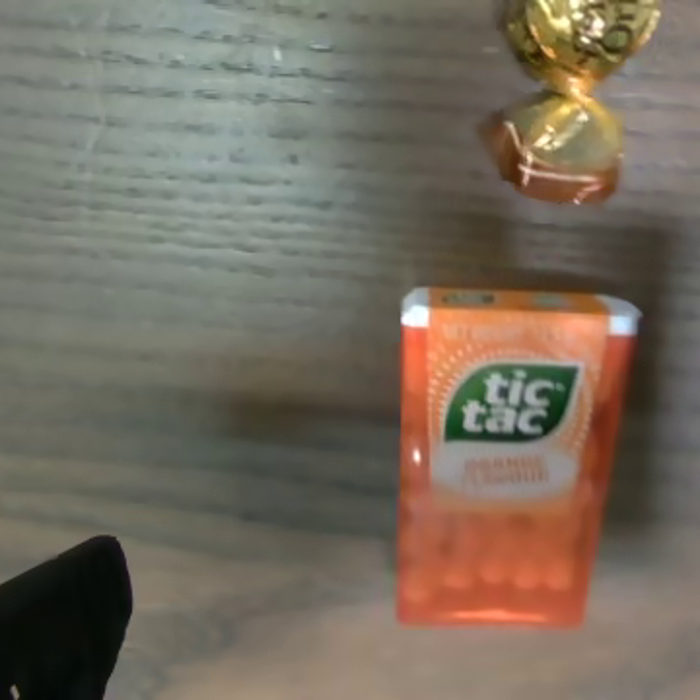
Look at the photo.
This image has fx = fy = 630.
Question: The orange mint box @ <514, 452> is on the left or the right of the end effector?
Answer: right

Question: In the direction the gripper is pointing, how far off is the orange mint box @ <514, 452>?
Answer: 16mm

